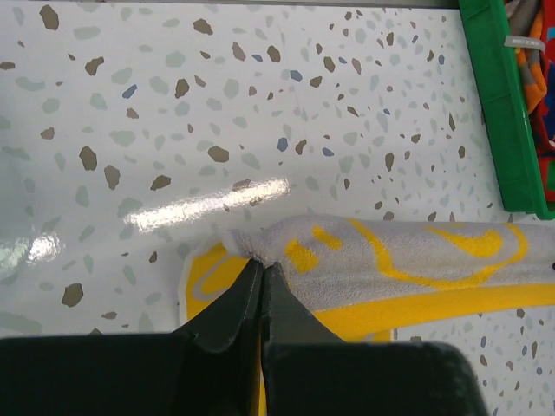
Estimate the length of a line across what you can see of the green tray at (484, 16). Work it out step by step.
Real size ≈ 5.7 cm
Edges: (484, 115), (525, 104)
Size in pixels = sqrt((525 - 484)^2 + (115 - 104)^2) = 42 px
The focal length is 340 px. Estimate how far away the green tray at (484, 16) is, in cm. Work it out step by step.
Depth = focal length * real size / size in pixels = 340 * 5.7 / 42 = 46.1 cm
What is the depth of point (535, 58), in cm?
44.3
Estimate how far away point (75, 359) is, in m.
0.03
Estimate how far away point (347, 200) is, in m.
0.39
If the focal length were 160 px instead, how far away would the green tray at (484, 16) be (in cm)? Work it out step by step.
Depth = focal length * real size / size in pixels = 160 * 5.7 / 42 = 21.7 cm
